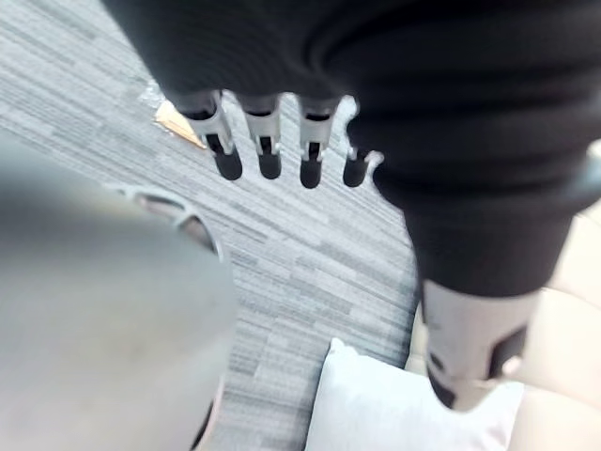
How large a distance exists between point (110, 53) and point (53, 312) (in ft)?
2.070

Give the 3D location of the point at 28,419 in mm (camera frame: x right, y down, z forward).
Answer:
(-110, 73, 109)

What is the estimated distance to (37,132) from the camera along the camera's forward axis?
0.481 metres

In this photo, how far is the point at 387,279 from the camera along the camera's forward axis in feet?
2.580

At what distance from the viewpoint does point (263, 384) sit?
23.78 inches

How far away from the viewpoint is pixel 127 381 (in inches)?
5.30

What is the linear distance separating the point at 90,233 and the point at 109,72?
1.879 ft

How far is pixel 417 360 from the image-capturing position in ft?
2.433

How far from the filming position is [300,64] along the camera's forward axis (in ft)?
0.206

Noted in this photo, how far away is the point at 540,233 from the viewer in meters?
0.051

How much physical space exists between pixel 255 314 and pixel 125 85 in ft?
1.719

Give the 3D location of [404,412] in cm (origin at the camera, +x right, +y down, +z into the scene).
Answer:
(17.5, 32.4, 51.6)

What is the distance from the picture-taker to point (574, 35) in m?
0.033

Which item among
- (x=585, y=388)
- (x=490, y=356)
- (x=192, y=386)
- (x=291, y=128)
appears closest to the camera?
(x=490, y=356)

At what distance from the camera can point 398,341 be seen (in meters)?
0.781

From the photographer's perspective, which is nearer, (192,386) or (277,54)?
(277,54)

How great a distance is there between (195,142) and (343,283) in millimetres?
473

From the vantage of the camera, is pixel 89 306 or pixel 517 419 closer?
pixel 89 306

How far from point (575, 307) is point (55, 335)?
730 millimetres

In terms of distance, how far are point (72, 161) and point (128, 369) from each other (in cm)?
52.8

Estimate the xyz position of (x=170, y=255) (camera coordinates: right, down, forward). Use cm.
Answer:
(-8.2, 1.3, 16.9)

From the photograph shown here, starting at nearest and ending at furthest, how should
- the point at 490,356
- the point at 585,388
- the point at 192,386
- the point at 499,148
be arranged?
the point at 499,148, the point at 490,356, the point at 192,386, the point at 585,388

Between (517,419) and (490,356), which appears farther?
(517,419)
